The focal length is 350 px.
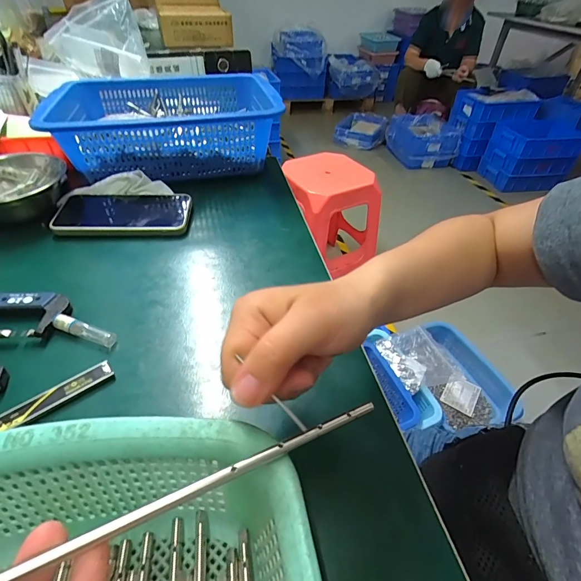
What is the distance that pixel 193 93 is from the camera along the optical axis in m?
0.622

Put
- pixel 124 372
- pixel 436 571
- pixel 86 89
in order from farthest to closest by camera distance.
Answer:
pixel 86 89 > pixel 124 372 > pixel 436 571

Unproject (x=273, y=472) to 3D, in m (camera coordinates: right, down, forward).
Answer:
(-0.008, 0.083, 0.161)

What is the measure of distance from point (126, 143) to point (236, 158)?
0.144 m

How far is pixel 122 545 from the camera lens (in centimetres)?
19.1

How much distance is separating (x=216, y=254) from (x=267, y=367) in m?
0.261

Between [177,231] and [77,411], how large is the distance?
226 millimetres

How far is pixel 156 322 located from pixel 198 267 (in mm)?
82

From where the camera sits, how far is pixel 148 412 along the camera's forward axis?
0.846 feet

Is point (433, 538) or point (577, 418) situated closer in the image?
point (433, 538)

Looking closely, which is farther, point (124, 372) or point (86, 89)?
point (86, 89)

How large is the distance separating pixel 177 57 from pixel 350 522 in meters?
1.151

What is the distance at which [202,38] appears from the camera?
1493mm

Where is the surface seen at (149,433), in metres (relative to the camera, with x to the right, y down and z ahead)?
(-0.068, 0.069, 0.169)

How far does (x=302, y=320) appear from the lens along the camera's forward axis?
6.45 inches

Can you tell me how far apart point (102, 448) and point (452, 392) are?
1.131m

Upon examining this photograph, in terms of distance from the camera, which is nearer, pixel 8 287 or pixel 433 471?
pixel 433 471

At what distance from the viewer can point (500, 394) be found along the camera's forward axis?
109.9cm

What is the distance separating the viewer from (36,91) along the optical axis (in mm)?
638

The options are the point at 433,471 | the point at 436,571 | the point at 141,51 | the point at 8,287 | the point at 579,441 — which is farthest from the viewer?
the point at 141,51

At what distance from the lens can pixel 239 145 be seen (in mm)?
487

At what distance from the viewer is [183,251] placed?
39.9 cm

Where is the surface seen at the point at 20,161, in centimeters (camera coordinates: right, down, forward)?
(-34.9, -16.7, 45.3)
